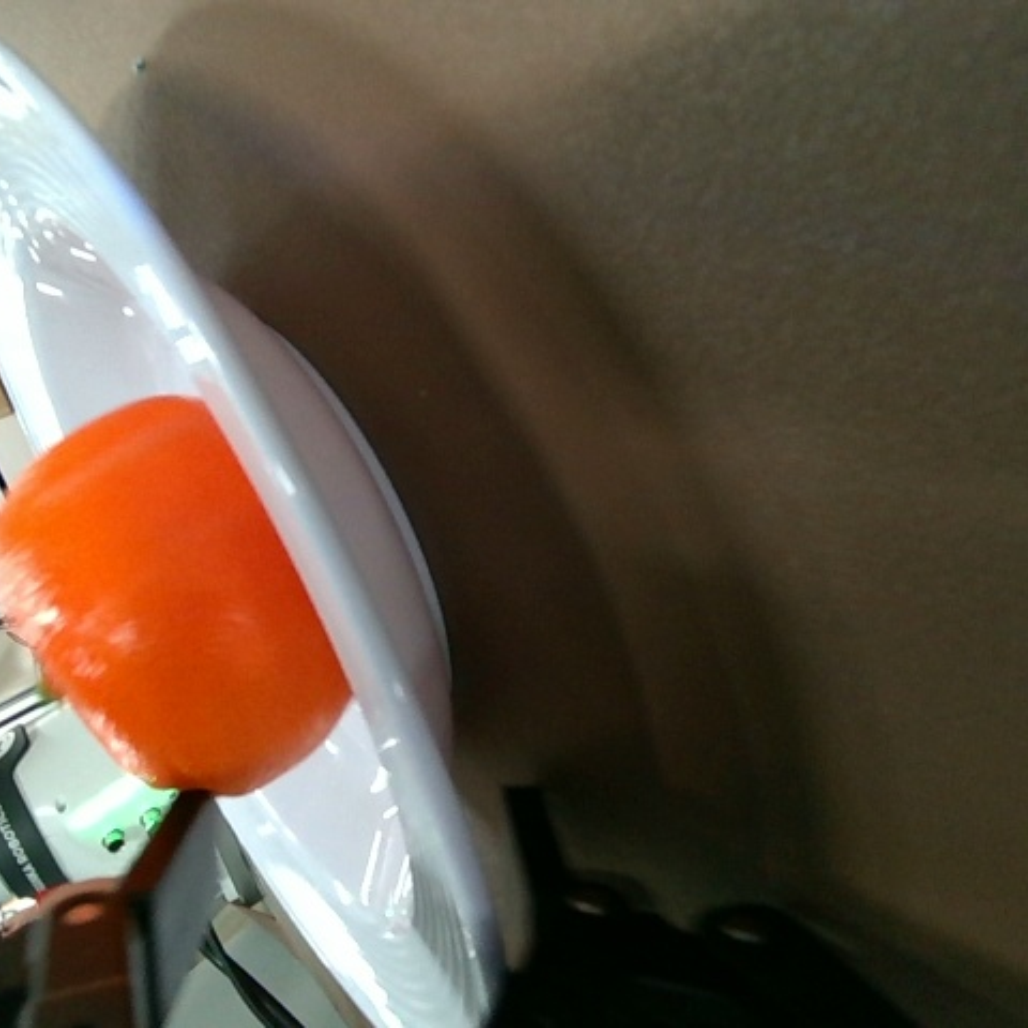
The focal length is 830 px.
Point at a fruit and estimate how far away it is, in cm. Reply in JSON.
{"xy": [146, 579], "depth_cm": 12.8}
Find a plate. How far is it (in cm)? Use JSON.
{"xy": [95, 315], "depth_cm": 19.0}
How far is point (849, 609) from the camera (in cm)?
7.7
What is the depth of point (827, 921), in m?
0.099
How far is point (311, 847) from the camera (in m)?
0.210
